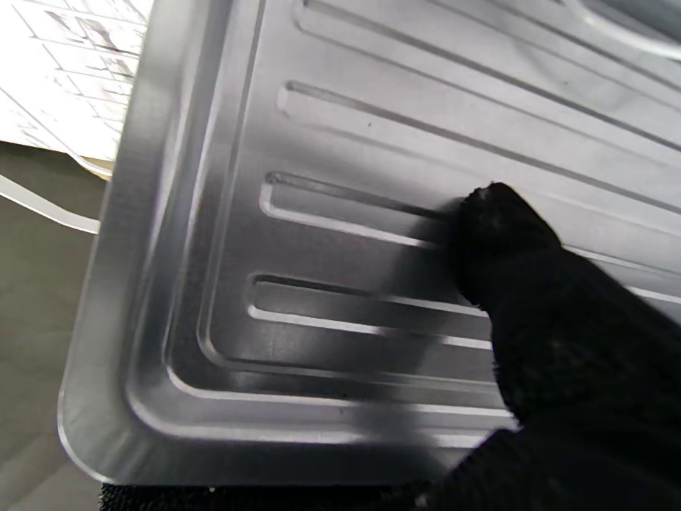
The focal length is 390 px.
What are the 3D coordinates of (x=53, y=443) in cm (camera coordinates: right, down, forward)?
(-32.8, 21.6, 44.2)

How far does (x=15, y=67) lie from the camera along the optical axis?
10.73 inches

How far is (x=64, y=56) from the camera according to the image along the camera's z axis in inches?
9.90

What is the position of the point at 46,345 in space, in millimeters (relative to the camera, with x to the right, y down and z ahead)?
(-344, 105, 455)

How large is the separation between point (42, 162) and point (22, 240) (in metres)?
0.10

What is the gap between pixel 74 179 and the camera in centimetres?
47.9

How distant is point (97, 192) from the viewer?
48.9cm

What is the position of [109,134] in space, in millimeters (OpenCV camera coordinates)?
(-215, -112, 364)

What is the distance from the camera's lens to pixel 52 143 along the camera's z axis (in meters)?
0.41

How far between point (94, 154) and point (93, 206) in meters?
0.10

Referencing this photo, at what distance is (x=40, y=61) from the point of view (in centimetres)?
26.2

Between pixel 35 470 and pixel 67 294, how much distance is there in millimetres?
199

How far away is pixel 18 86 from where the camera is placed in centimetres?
29.9

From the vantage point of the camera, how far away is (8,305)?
0.45 metres

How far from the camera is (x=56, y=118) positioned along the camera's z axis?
0.35 metres
